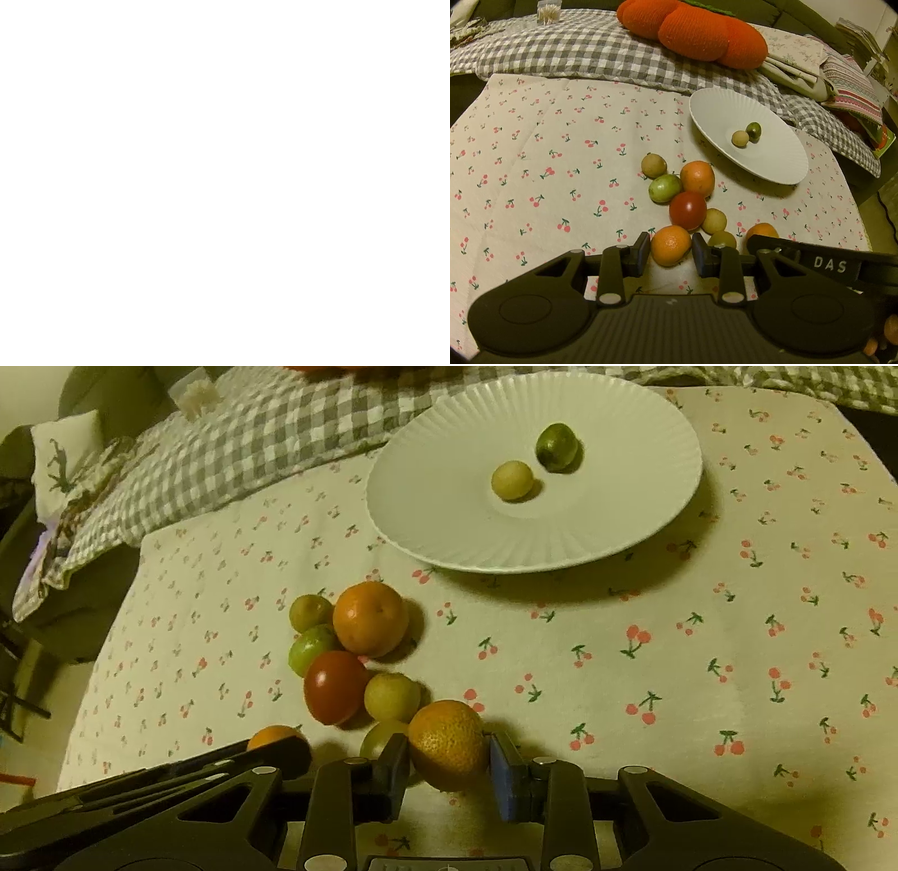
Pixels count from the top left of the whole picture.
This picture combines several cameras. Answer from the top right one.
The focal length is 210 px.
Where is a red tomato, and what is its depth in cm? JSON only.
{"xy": [688, 210], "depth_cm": 19.0}
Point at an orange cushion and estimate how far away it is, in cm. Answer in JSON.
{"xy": [696, 31], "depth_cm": 28.2}
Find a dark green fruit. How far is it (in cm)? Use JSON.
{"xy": [753, 131], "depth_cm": 31.3}
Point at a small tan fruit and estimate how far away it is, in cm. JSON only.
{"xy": [739, 138], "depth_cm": 29.7}
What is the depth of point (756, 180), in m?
0.277
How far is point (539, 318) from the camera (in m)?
0.043
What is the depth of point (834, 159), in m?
0.385
